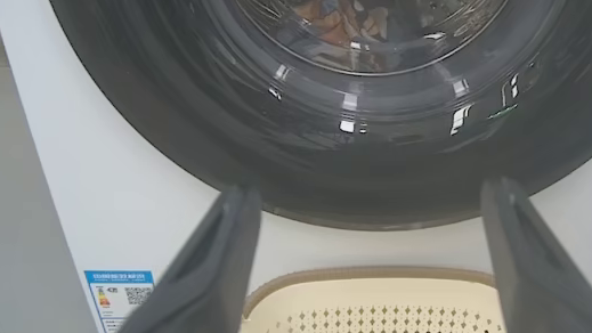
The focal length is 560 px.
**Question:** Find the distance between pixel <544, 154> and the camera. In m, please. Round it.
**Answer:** 0.44m

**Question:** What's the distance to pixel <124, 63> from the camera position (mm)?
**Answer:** 428mm

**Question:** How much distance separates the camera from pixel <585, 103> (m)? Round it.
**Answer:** 0.41m

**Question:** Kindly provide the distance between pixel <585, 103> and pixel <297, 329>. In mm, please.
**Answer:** 361mm

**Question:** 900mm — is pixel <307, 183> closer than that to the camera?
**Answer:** Yes

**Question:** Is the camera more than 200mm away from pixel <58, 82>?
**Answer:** Yes

